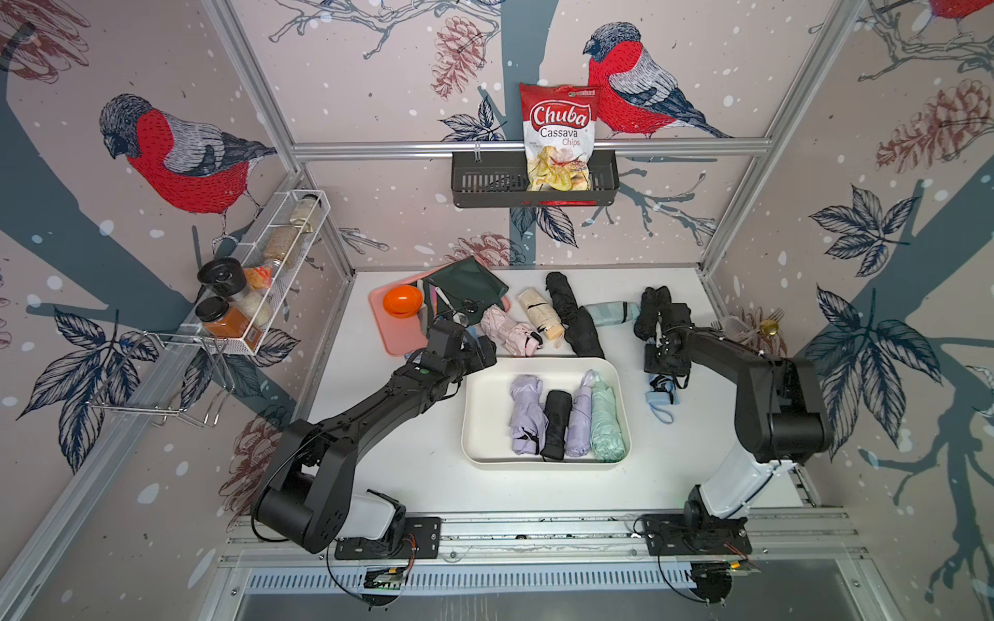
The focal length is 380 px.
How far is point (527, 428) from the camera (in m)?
0.83
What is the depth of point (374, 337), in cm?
106.3
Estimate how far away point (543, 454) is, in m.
0.84
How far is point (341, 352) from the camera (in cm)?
103.1
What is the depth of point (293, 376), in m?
0.99
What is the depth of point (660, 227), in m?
1.19
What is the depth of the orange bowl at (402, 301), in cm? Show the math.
Real span ~ 10.8 cm
Edge pixels: (382, 301), (421, 301)
Span in pixels = 421 - 382 = 39 px
Depth = focal length * real span / span in pixels = 380 * 10.8 / 39 = 105.2 cm
